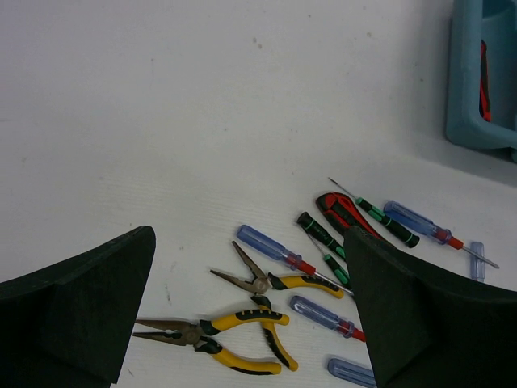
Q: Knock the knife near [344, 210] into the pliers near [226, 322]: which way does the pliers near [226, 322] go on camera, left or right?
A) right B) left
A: B) left
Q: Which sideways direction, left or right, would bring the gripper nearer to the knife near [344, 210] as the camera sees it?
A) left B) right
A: B) right
